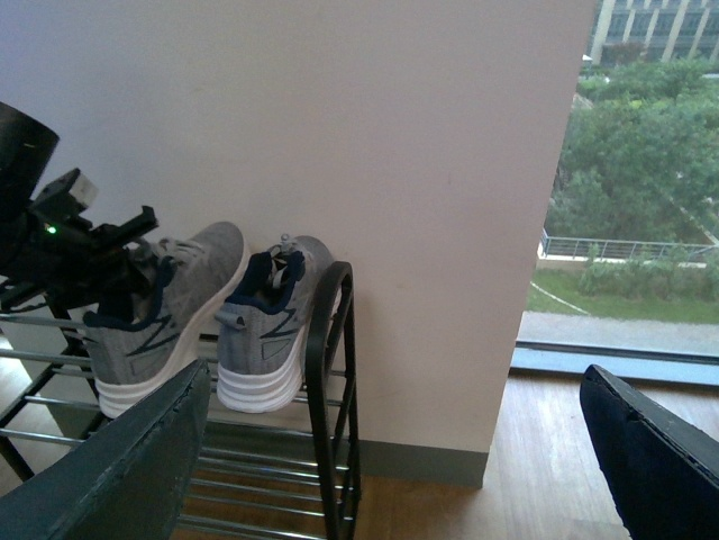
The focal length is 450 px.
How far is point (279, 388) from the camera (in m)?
0.395
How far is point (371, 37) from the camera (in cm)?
46.4
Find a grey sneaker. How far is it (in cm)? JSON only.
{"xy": [136, 351], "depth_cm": 39.8}
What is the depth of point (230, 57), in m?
0.491
